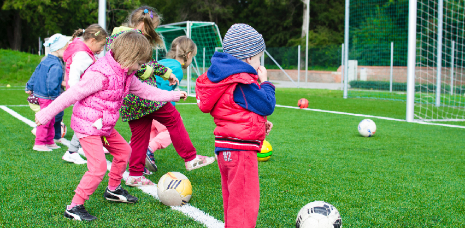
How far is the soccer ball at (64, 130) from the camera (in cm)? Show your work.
Edges: (62, 121), (63, 137)
Real span ≈ 26.6 cm
Span in the image = √((63 - 62)² + (137 - 121)²) = 16 px
Focal length ≈ 380 px
Distance = focal length · real span / span in the image = 380 · 26.6 / 16 = 631.8 cm
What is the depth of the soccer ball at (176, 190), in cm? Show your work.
Edges: (156, 189), (192, 189)
Real span ≈ 29.6 cm
Span in the image = 192 - 156 = 36 px
Distance = focal length · real span / span in the image = 380 · 29.6 / 36 = 312.4 cm
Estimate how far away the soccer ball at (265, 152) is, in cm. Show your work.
Edges: (268, 141), (258, 161)
Real span ≈ 26.8 cm
Span in the image = √((268 - 258)² + (161 - 141)²) = 22 px
Distance = focal length · real span / span in the image = 380 · 26.8 / 22 = 462.9 cm
